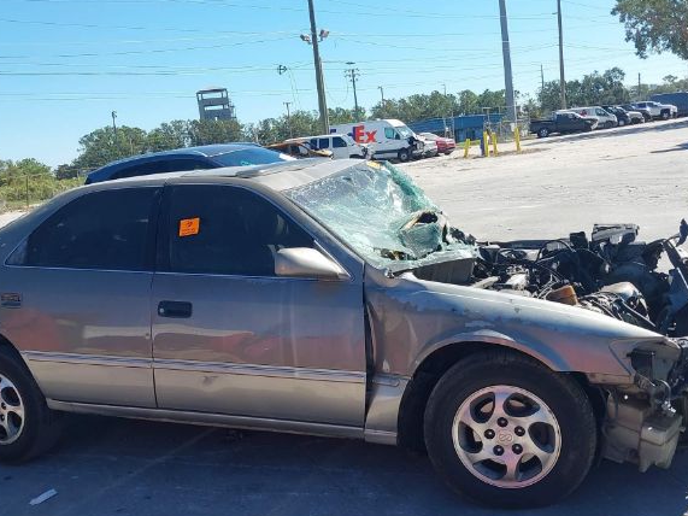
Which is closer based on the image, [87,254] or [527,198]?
[87,254]

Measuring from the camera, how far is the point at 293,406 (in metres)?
4.18

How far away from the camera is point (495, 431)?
12.4 feet

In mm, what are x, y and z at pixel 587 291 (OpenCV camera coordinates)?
(1430, 196, 4814)

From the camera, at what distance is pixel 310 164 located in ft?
17.1

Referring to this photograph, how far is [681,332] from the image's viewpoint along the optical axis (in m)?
4.22

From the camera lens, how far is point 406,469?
4410 millimetres

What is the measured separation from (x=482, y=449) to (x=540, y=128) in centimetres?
5200

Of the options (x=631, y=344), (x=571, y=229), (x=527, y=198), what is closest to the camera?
(x=631, y=344)

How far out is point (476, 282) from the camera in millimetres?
4630

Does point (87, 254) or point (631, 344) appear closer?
point (631, 344)

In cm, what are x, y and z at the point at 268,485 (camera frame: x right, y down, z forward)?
(-41, 123, 437)

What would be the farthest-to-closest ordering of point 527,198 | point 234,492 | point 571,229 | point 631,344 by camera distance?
point 527,198
point 571,229
point 234,492
point 631,344

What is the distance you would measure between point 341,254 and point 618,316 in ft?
4.64

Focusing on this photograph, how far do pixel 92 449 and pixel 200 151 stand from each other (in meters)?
8.02

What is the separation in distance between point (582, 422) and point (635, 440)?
259 mm

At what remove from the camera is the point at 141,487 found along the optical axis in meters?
4.52

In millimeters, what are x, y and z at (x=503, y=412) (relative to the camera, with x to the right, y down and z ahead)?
(736, 717, 3762)

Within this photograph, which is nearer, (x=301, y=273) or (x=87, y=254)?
(x=301, y=273)

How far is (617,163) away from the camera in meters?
22.1

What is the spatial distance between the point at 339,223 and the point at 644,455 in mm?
1887

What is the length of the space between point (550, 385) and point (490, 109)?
6648 centimetres

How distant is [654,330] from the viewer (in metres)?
4.13
